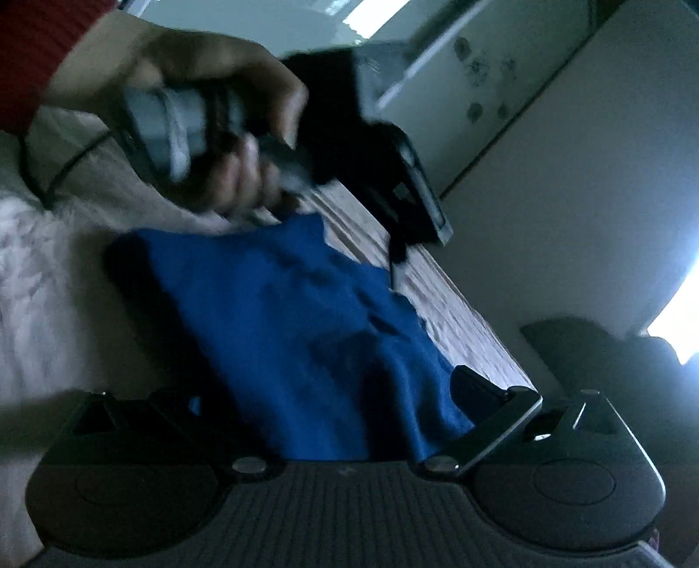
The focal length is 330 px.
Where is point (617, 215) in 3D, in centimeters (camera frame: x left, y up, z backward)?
(-131.0, 36.9, -114.9)

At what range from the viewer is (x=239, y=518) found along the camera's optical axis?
0.136 ft

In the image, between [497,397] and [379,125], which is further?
[379,125]

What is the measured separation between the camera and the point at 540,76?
118.8cm

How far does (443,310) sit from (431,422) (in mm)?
303

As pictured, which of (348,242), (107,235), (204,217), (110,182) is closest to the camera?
(107,235)

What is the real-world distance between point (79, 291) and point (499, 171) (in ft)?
5.692

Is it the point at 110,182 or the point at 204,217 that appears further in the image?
the point at 204,217

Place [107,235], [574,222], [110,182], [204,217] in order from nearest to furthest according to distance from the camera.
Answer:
[107,235] < [110,182] < [204,217] < [574,222]

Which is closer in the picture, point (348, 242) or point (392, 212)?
point (392, 212)

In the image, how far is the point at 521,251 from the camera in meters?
1.409

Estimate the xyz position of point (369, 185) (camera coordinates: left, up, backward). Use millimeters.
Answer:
(-15, 73, -217)

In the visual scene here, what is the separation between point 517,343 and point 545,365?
18.5 cm

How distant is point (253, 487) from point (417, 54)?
43.10 inches

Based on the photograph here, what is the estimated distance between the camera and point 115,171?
0.562ft

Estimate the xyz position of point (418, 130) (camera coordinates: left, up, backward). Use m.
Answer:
(-0.266, 0.608, -1.109)

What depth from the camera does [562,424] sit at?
0.065 meters

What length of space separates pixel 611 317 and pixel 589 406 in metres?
1.602

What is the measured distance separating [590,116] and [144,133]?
6.301ft

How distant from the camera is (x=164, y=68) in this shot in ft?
0.379

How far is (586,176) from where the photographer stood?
121.8cm

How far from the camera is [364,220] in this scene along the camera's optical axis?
1.770 feet

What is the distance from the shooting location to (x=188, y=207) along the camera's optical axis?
0.154 metres
